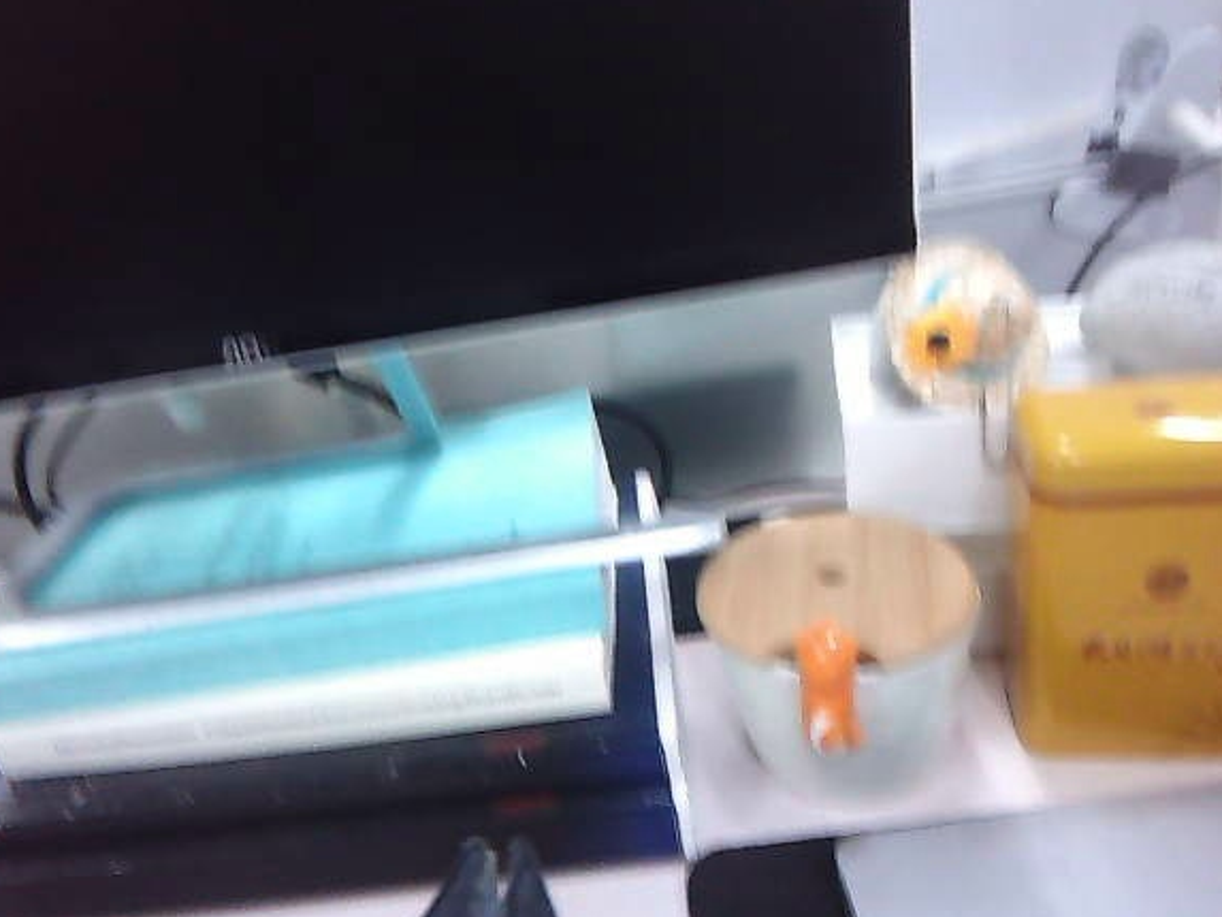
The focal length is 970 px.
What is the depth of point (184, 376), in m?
0.394
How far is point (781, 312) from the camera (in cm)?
57.4
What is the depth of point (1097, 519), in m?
0.333
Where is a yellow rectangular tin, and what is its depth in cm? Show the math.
Position in the image: (1146, 564)
Edges: (1138, 378), (1138, 758)
Size in pixels = 758 - 378 = 380 px
Physical size ~ 14.5 cm
Depth = focal length * physical size / size in pixels = 970 * 14.5 / 380 = 37.0 cm
